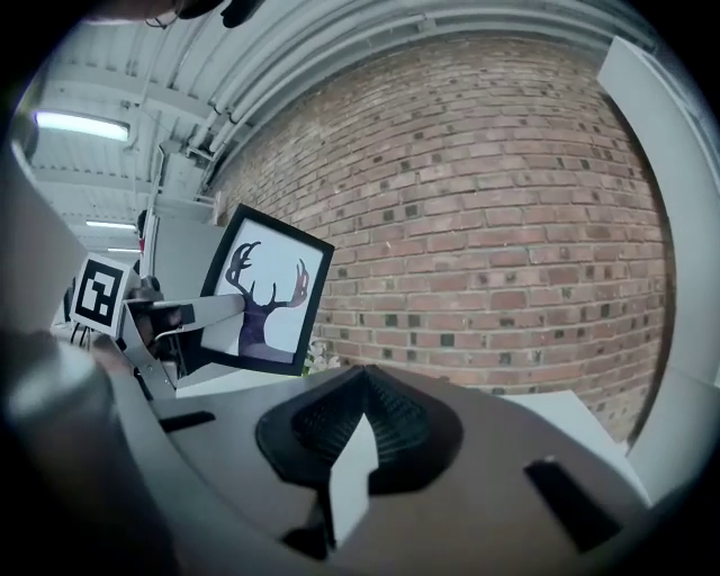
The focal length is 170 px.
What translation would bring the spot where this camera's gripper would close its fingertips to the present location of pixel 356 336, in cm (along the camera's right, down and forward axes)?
(-2.2, 14.9, 51.5)

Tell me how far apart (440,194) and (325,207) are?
462 mm

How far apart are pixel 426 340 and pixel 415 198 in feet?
1.509

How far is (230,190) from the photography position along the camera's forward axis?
4.195ft

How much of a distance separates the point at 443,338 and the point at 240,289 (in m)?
0.519

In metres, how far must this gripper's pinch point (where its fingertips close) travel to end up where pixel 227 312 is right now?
0.153

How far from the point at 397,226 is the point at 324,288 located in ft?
1.245

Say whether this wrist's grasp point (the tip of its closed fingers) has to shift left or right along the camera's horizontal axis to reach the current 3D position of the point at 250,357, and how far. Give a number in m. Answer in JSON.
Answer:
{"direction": "left", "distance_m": 0.132}

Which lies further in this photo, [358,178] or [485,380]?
[358,178]

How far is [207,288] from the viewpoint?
15.7 centimetres

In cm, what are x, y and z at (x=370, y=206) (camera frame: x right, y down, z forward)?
(2.5, -28.2, 58.4)

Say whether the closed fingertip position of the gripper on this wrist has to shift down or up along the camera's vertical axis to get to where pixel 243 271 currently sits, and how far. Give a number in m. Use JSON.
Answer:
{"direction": "up", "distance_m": 0.068}

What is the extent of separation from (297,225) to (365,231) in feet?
1.252

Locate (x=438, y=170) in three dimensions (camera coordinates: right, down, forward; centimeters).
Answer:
(24.4, -37.2, 46.7)

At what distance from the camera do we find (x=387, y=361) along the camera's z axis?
56.1 centimetres

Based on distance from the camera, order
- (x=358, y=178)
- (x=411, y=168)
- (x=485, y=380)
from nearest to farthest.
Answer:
(x=485, y=380) → (x=411, y=168) → (x=358, y=178)

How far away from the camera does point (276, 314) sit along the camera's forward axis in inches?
7.74

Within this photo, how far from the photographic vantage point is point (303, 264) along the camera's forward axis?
0.719 ft

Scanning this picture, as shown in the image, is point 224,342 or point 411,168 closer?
point 224,342

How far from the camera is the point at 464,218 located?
0.442 metres

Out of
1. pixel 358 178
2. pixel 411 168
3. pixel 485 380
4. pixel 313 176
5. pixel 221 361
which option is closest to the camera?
pixel 221 361

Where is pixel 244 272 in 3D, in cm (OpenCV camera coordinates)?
(-14.6, -1.3, 18.2)

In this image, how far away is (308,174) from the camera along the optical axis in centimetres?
73.8

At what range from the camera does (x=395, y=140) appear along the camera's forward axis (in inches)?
20.75

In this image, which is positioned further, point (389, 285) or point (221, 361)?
point (389, 285)

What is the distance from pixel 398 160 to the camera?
52.7 centimetres

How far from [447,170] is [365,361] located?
72.9 centimetres
